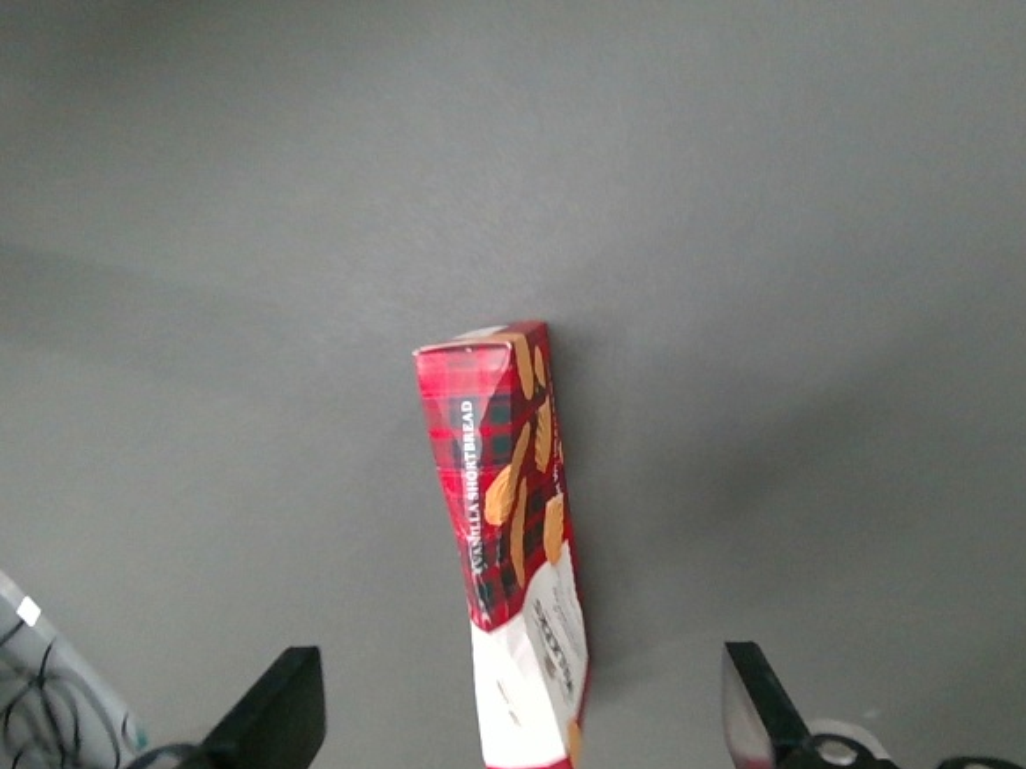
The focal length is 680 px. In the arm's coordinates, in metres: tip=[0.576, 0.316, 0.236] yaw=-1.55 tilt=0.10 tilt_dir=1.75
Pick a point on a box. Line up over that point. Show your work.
Box: at (486, 391)
Going straight down, the gripper lands at: (583, 450)
Error right in the picture ≈ -0.032 m
Error up in the picture ≈ 0.047 m
Picture right, in the arm's axes = (cos(yaw), sin(yaw)) = (cos(-1.55), sin(-1.55)) = (0.021, -1.000)
Picture up, in the arm's axes = (-sin(yaw), cos(yaw)) = (1.000, 0.021)
Move = error right · picture right + error up · picture up = -0.032 · (0.021, -1.000) + 0.047 · (1.000, 0.021) = (0.046, 0.033) m
Goal = tip + move = (0.576, 0.316) + (0.046, 0.033) = (0.622, 0.349) m
Length of the move = √(0.046² + 0.033²) = 0.057 m
Lined up to begin with (within 0.02 m)? 0.057 ≥ 0.02, so no
